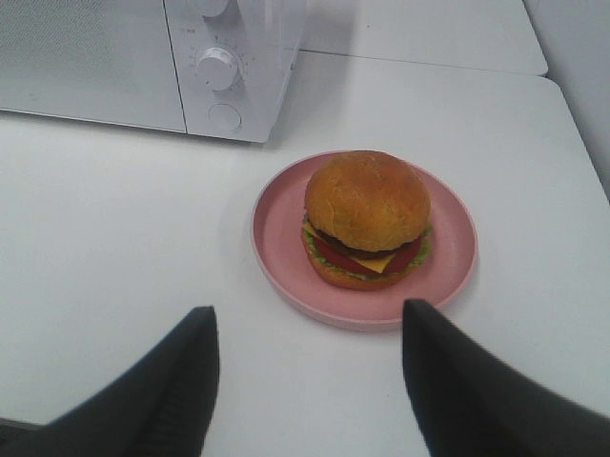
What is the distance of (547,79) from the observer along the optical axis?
68.8cm

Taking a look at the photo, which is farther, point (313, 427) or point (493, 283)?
point (493, 283)

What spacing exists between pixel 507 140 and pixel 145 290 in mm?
451

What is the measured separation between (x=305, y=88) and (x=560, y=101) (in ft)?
1.137

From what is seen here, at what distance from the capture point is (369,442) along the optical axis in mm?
341

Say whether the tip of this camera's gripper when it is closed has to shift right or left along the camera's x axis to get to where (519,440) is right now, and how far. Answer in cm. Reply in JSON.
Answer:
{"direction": "right", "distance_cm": 2.7}

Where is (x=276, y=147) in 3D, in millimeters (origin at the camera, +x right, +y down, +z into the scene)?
(-34, -75, 560)

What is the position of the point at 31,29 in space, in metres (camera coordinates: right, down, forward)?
(-0.267, -0.177, 0.470)

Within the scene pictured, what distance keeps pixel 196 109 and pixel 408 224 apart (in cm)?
26.7

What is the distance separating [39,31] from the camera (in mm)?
471

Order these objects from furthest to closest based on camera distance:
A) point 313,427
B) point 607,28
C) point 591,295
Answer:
point 607,28 > point 591,295 > point 313,427

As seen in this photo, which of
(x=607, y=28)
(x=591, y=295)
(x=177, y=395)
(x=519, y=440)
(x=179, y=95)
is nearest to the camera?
(x=519, y=440)

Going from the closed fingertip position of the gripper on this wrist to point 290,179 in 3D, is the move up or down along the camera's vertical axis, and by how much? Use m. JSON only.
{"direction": "up", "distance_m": 0.063}

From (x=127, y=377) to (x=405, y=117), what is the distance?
22.50 inches

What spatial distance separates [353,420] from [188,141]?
0.359m

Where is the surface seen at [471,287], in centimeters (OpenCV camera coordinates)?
(15.1, 7.0, 43.5)

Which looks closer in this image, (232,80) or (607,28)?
(232,80)

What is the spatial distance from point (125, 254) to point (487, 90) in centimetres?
51.5

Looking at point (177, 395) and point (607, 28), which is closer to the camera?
point (177, 395)

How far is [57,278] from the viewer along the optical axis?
42.3 cm

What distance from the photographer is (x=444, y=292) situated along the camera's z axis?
410 mm

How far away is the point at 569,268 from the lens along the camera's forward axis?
0.456 m

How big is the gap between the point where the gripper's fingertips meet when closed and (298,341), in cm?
28.2

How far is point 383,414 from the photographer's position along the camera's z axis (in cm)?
35.5

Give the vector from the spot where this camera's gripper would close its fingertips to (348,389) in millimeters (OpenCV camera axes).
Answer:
(33, 106, 245)

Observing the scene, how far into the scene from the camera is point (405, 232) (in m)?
0.380

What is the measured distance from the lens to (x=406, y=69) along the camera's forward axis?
2.273 feet
